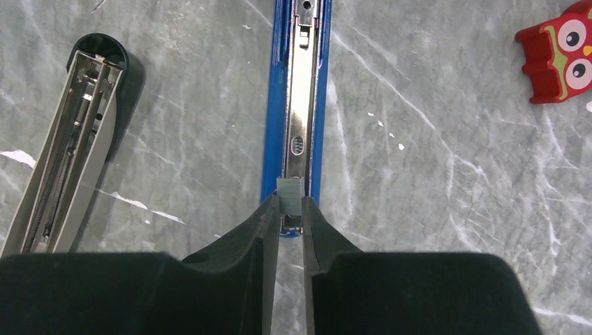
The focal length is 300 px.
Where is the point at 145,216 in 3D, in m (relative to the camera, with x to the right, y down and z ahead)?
(-0.098, 0.032, 0.189)

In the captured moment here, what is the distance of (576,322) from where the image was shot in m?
0.232

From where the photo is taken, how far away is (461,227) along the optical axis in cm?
21.0

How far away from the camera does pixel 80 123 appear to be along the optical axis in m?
0.153

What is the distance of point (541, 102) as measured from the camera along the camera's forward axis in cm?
19.1

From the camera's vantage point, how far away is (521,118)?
0.200 meters

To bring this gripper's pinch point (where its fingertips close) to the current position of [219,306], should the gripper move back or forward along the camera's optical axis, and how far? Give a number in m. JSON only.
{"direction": "back", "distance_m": 0.097}

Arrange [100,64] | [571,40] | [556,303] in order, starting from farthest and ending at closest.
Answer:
[556,303]
[571,40]
[100,64]

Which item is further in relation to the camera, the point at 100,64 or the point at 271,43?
the point at 271,43

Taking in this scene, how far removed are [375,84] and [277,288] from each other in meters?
0.148

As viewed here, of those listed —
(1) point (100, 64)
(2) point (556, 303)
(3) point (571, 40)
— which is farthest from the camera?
(2) point (556, 303)

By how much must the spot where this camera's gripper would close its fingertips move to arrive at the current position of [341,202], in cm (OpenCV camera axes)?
(3.2, 0.5, 5.0)

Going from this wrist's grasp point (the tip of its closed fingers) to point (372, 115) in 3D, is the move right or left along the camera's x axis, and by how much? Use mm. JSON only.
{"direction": "right", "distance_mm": 50}

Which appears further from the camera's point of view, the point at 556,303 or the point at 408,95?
the point at 556,303

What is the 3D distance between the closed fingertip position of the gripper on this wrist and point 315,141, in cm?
4.9

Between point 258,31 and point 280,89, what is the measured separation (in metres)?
0.039

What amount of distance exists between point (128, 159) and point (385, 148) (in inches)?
6.29

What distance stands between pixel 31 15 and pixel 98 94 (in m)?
0.068

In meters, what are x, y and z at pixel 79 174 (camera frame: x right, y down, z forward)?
(-0.119, 0.004, 0.162)

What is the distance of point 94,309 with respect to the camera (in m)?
0.030

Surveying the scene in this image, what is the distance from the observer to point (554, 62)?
6.94 inches

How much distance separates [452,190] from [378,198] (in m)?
0.051

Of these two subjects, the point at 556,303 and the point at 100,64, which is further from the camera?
the point at 556,303

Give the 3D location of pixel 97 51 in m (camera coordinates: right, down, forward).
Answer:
(-0.104, -0.058, 0.152)

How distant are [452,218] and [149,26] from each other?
0.225 m

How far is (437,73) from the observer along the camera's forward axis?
0.623ft

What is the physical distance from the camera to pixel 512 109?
198 mm
